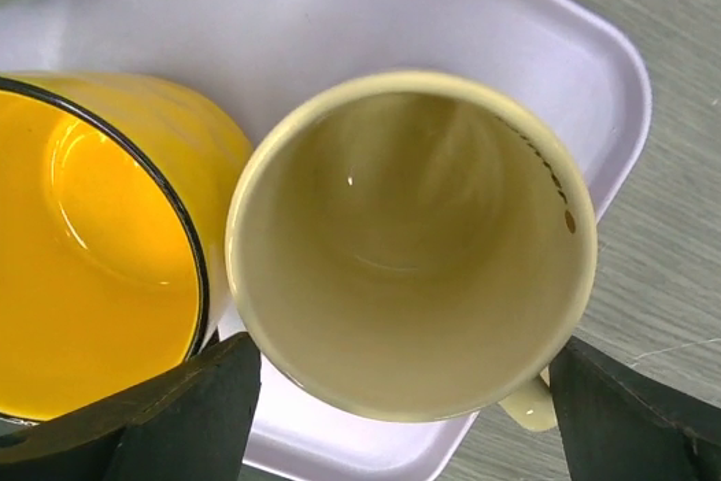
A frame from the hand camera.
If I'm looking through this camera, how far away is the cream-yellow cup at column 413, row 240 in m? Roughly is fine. 0.20 m
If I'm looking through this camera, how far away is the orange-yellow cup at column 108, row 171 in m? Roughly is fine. 0.19 m
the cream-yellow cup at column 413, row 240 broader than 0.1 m No
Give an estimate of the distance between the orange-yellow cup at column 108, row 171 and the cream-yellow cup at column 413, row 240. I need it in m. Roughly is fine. 0.11 m
